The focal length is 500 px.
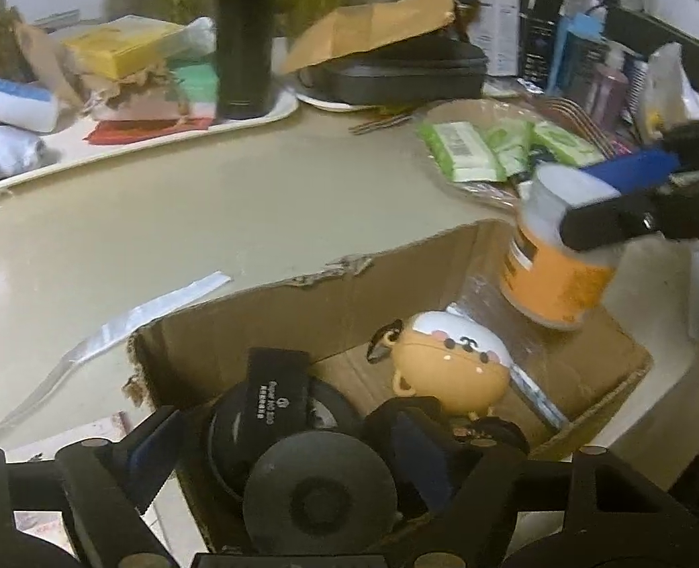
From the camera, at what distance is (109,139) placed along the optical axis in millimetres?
466

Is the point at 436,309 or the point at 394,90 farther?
the point at 394,90

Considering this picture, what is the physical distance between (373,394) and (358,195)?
0.715ft

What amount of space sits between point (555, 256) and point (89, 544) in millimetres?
198

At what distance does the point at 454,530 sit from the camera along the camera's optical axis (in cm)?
7.0

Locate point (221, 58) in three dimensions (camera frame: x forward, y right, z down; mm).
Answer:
(493, -134, -248)

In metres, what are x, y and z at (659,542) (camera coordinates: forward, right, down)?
(0.059, 0.049, 0.038)

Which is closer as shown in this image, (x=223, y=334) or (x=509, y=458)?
(x=509, y=458)

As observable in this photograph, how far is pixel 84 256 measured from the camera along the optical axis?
0.348 meters

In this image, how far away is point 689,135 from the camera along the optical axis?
19.7 centimetres

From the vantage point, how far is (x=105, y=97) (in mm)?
415

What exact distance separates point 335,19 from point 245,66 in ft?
0.395

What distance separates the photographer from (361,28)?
0.516 meters

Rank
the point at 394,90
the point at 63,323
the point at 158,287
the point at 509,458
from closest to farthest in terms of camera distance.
the point at 509,458
the point at 63,323
the point at 158,287
the point at 394,90

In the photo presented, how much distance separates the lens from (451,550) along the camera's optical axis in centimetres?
6.5

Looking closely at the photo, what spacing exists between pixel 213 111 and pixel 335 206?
0.618 ft

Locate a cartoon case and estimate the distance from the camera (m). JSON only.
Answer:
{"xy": [450, 364], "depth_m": 0.256}

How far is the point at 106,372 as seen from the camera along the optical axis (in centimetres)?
27.5
